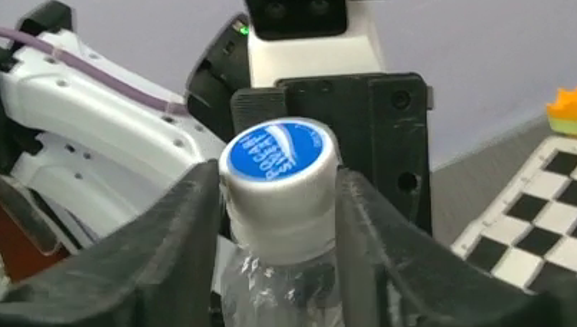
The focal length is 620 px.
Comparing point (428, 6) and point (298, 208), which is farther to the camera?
point (428, 6)

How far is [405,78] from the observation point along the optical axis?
23.9 centimetres

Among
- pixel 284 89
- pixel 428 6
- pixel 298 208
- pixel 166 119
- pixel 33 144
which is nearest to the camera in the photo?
pixel 298 208

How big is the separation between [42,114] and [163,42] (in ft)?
1.12

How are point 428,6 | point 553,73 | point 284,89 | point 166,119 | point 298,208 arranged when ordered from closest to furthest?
point 298,208 < point 284,89 < point 166,119 < point 428,6 < point 553,73

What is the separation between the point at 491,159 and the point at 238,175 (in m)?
0.64

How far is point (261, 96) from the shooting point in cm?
24.3

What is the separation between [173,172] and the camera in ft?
1.33

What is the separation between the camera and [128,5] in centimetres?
71.8

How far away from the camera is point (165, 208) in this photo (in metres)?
0.12

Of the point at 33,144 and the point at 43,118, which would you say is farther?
the point at 33,144

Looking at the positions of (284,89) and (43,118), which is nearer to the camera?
(284,89)

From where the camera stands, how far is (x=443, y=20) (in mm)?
763

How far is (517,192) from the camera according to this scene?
670 millimetres

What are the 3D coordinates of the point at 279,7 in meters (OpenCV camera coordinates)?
(-0.004, -0.063, 0.246)

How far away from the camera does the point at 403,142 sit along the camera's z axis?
0.24 metres

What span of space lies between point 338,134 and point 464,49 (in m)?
0.58

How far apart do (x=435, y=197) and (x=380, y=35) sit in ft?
0.69

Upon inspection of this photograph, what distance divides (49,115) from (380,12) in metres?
0.46

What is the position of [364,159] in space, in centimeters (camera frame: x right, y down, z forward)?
(3.0, -0.2, 24.9)

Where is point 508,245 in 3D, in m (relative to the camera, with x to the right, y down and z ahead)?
(0.217, 0.080, 0.619)

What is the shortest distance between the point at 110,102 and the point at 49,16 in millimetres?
95

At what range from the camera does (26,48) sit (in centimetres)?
42.8
